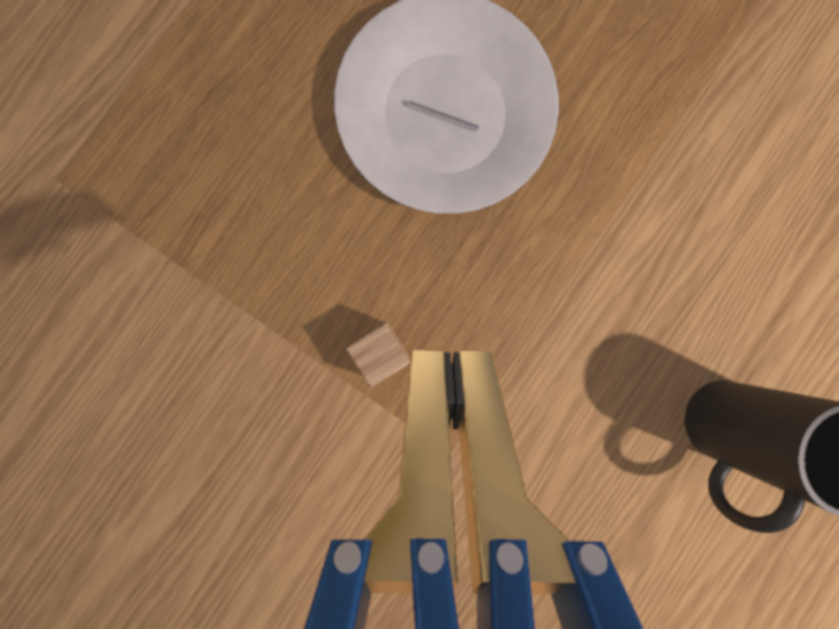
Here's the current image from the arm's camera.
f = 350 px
Tell me whether the cube or the mug is closer to the end effector's fingertips. Reply in plain English.
Answer: That's the cube.
Estimate how much forward motion is left before the fingertips draw level with the driver bit. Report lengths in cm. A rough figure will do. Reply in plain English.
Answer: Looks like 26 cm.
Are my finger tips less than 70 cm off from pixel (648, 482)?
Answer: yes
Which lies nearer to the arm's fingertips, pixel (471, 239) or pixel (176, 442)? Reply in plain English.
Answer: Pixel (471, 239) is nearest.
How far must the end effector move forward until its tips are level with the plate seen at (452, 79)? Report lengths in cm. A rough figure will do. Reply in plain English.
Answer: 29 cm forward.
Find the left/right offset of the plate relative to the tips of the gripper. Report lengths in cm. A rough figure will do. Reply in plain English.
Answer: Best guess: 2 cm to the right.
